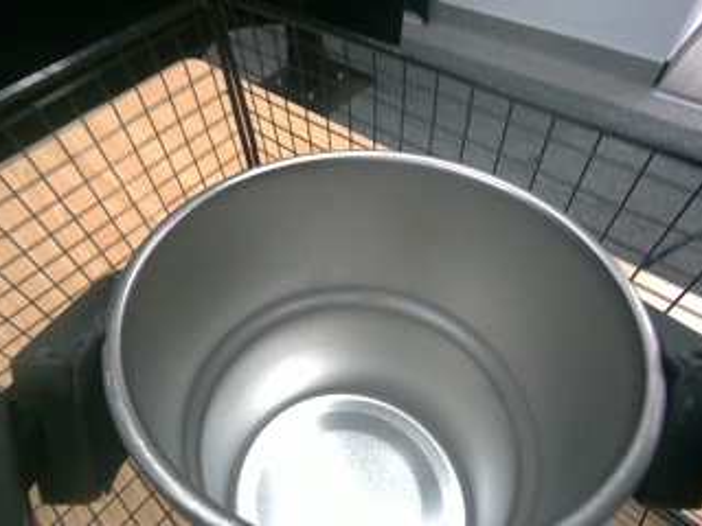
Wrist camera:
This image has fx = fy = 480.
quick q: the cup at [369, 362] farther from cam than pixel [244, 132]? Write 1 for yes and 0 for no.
0
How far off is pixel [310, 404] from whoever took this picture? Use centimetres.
12.0 cm
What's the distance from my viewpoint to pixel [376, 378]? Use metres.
0.120 m
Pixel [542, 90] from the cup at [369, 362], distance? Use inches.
60.4 in
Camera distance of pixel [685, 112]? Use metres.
1.336 m
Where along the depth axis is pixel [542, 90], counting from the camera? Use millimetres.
1449 mm
